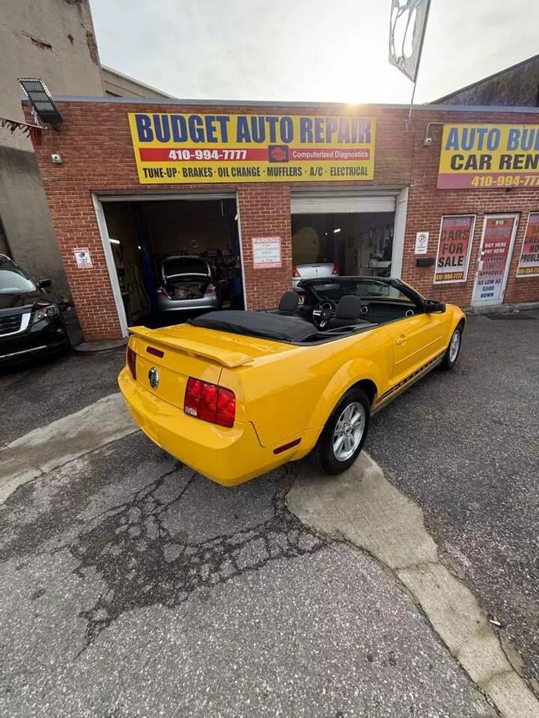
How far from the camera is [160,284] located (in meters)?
8.60

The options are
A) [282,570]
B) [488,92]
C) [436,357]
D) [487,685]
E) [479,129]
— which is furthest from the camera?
[488,92]

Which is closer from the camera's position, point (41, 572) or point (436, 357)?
point (41, 572)

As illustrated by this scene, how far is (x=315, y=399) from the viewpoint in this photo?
2.14 m

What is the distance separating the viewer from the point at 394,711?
48.6 inches

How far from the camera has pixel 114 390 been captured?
14.4 ft

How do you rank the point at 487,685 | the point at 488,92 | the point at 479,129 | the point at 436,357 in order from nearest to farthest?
1. the point at 487,685
2. the point at 436,357
3. the point at 479,129
4. the point at 488,92

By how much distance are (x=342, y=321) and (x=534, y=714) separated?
2.45 m

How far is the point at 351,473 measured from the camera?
103 inches

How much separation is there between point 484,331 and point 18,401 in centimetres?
817

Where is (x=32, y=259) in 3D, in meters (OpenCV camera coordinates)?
(-7.26, -3.05, 9.90)

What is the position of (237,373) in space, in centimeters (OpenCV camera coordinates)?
(-18, 8, 179)

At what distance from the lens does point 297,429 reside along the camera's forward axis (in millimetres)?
2066

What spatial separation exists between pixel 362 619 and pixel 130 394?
205cm

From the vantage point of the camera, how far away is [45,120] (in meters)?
5.48

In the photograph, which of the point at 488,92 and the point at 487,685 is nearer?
the point at 487,685

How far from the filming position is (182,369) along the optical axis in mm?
2047

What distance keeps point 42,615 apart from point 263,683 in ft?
3.85

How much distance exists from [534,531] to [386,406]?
1.52m

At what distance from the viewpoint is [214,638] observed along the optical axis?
1.51 meters

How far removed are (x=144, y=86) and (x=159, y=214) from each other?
608 centimetres

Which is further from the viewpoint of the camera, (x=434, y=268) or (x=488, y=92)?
(x=488, y=92)

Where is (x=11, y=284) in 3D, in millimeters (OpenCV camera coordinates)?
(-4355, -1253, 5445)
